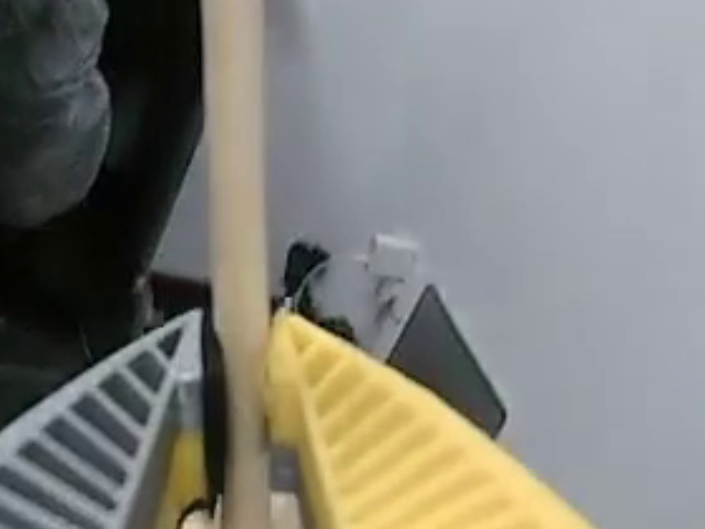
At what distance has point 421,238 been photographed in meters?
1.496

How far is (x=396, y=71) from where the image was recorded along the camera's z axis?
1.575m

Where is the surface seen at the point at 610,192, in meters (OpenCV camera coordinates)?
(0.260, -0.073, 1.168)

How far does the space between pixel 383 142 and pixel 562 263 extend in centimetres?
46.1

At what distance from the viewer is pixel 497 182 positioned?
1.356 m

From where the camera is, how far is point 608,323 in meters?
1.150

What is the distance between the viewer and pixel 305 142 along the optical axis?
1647mm

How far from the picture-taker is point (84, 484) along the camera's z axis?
99mm

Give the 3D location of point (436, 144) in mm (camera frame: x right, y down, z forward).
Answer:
(110, -155, 1482)

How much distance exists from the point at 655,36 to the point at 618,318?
27.8cm

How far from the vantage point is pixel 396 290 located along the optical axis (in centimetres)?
154.6

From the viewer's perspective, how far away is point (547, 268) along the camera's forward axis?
1.250 m

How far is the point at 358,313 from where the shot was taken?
5.331 feet

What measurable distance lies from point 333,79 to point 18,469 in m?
1.525

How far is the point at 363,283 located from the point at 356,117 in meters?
0.236

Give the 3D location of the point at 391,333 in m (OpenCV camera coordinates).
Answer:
(0.051, 0.091, 1.547)
